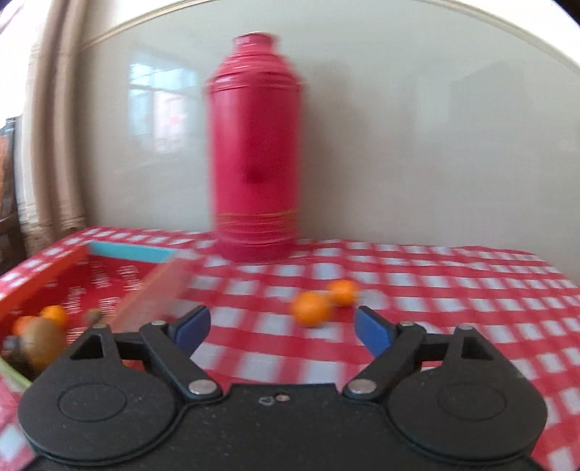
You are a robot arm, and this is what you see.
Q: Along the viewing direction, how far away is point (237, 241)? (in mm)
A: 402
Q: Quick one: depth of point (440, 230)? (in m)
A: 0.488
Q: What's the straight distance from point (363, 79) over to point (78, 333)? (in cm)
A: 58.7
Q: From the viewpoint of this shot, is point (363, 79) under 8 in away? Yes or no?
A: No.
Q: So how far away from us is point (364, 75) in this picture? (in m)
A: 0.415
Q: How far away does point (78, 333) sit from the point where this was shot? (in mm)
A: 227
